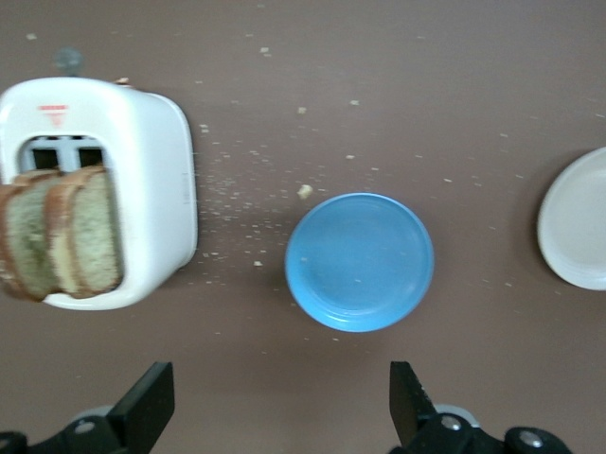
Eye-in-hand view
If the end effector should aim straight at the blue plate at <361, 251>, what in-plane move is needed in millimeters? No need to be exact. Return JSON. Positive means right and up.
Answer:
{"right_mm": 86, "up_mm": 4}
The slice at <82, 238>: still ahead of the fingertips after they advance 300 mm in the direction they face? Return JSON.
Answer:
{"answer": false}
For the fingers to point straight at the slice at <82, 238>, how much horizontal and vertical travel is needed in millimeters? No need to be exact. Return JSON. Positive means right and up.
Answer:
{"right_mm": -176, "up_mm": 43}
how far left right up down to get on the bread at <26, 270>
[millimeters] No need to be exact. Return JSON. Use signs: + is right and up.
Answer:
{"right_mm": -219, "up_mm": 19}
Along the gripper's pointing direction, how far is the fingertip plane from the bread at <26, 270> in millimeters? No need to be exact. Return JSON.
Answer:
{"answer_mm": 134}
